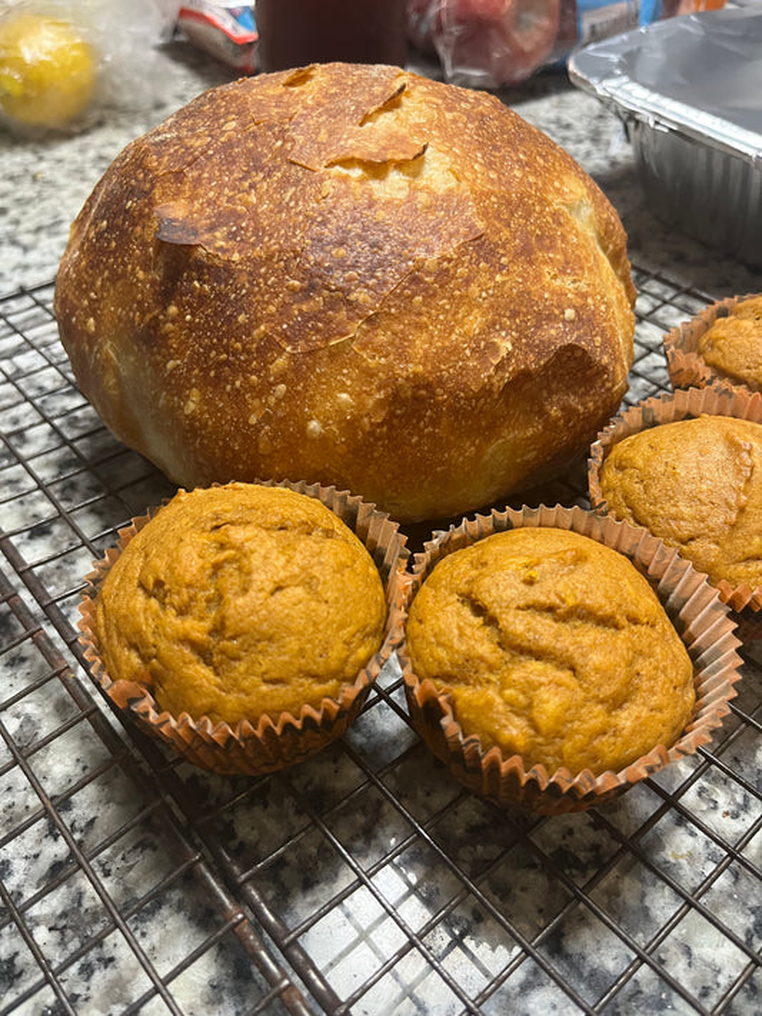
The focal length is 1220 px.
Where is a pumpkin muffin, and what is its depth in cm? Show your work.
Position in the image: (240, 606)
Edge pixels: (92, 620), (383, 592)
Size in pixels = √((383 - 92)² + (620 - 592)²) = 292 px
Actual size ≈ 6.5 cm
Distance from the camera = focal length × actual size / size in pixels = 1220 × 6.5 / 292 = 27.2 cm
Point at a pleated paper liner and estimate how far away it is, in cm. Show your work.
Position in the image: (681, 609)
Edge pixels: (441, 758), (709, 586)
Size in pixels = √((709 - 441)² + (758 - 586)²) = 318 px
Actual size ≈ 7.3 cm
Distance from the camera = focal length × actual size / size in pixels = 1220 × 7.3 / 318 = 28.0 cm
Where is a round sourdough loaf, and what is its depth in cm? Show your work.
Position in the image: (352, 292)
Edge pixels: (60, 266), (631, 317)
Size in pixels = √((631 - 60)² + (317 - 266)²) = 573 px
Actual size ≈ 14.6 cm
Distance from the camera = focal length × actual size / size in pixels = 1220 × 14.6 / 573 = 31.1 cm
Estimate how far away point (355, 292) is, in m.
0.299
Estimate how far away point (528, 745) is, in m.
0.261
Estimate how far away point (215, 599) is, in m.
0.270
